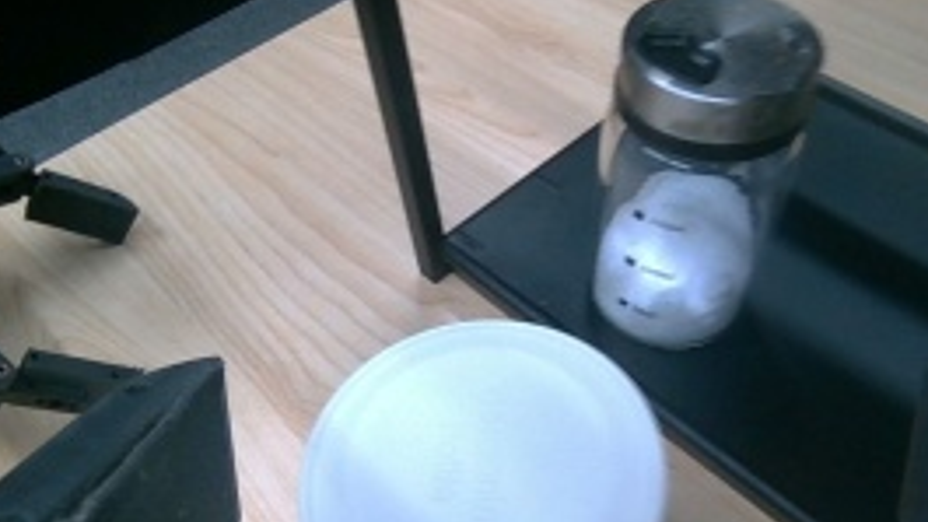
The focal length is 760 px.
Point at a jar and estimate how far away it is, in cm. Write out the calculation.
Pixel: (723, 50)
Edges: (601, 144), (785, 188)
Apparent span = √((785 - 601)² + (188 - 144)²) = 189 px
Physical span ≈ 5.4 cm
Depth = focal length × physical span / apparent span = 760 × 5.4 / 189 = 21.7 cm
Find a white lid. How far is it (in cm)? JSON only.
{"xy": [485, 481], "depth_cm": 11.1}
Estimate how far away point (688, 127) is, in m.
0.196
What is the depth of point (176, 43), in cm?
152.9
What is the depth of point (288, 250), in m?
0.332
